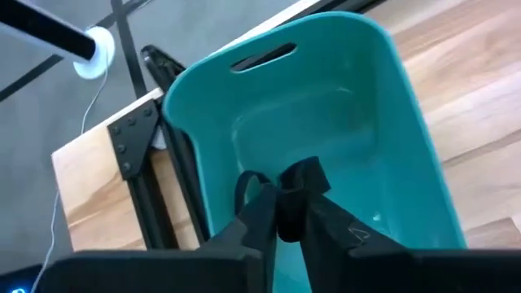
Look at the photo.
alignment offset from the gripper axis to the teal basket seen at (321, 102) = Right: 0.04 m / up: 0.02 m
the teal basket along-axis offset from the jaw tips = 0.12 m
